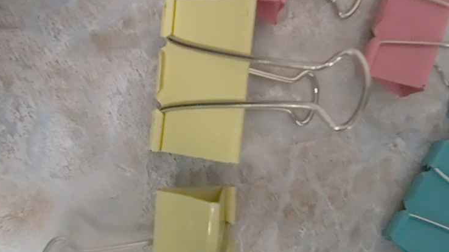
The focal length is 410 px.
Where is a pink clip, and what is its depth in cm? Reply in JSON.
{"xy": [412, 19], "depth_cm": 16.8}
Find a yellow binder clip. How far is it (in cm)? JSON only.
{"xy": [209, 61], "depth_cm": 13.4}
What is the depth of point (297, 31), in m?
0.165
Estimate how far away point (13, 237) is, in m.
0.134
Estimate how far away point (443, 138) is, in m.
0.197
